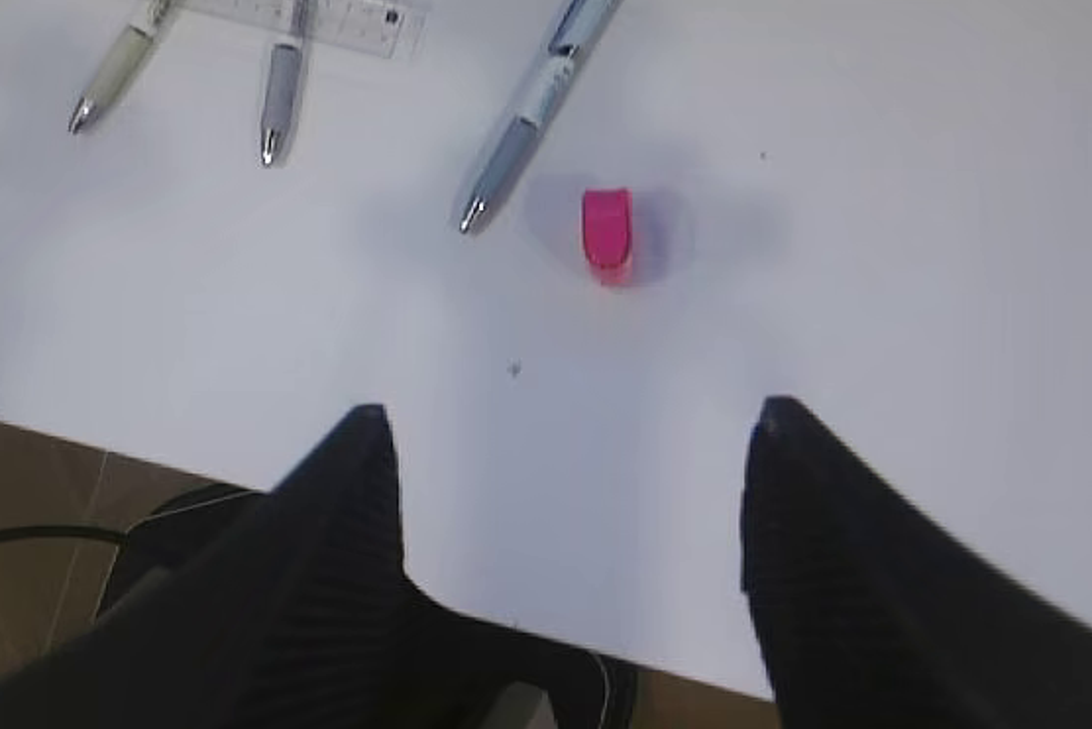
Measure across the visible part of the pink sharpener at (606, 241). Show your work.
Physical size ≈ 3.6 cm
Opposite edges: (606, 191), (606, 283)
Apparent size = 283 - 191 = 92 px
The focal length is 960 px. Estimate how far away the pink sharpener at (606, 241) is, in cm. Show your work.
Depth = focal length × physical size / apparent size = 960 × 3.6 / 92 = 37.6 cm
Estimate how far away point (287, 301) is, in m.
0.413
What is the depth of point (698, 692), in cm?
108.9
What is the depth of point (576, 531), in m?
0.381
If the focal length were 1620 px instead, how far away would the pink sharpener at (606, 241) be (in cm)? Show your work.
Depth = focal length × physical size / apparent size = 1620 × 3.6 / 92 = 63.4 cm
